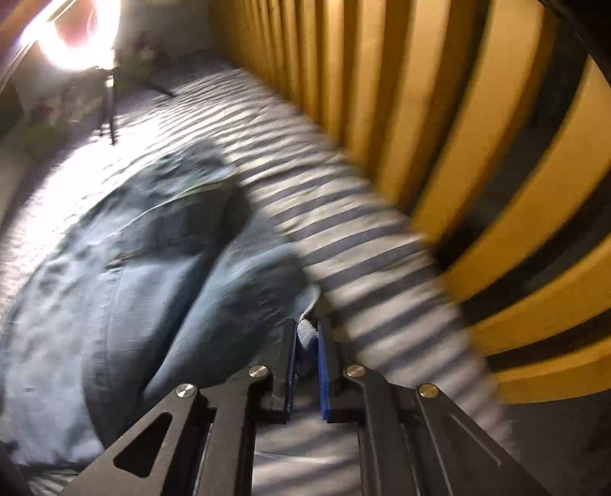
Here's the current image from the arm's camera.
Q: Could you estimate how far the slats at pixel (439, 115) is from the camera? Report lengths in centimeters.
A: 10.8 centimeters
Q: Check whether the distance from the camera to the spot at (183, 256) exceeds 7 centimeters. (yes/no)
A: Yes
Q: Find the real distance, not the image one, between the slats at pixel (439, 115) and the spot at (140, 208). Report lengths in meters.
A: 0.271 meters
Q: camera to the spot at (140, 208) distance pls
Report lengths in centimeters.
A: 19.4 centimeters
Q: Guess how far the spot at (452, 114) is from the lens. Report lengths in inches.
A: 3.9 inches
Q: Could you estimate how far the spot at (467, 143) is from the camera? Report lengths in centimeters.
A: 9.9 centimeters
